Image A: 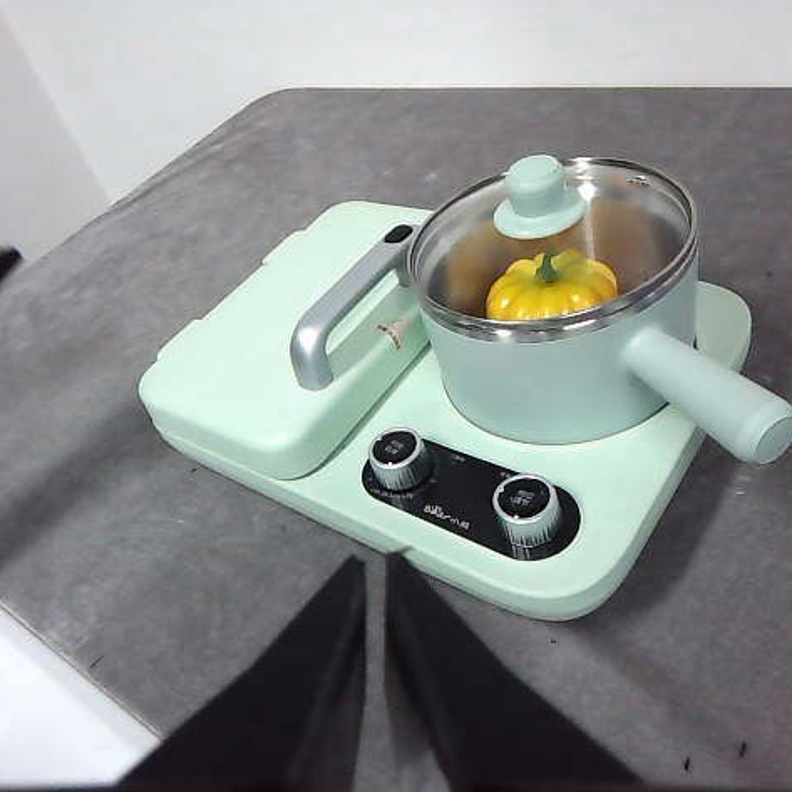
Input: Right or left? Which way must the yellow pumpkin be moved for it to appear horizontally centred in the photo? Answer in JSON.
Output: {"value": "left"}
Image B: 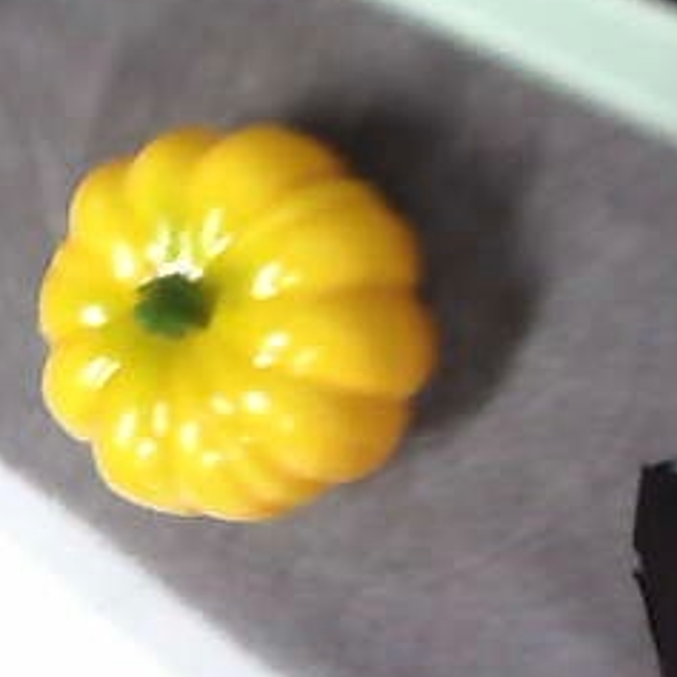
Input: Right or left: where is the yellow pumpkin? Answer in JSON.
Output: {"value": "left"}
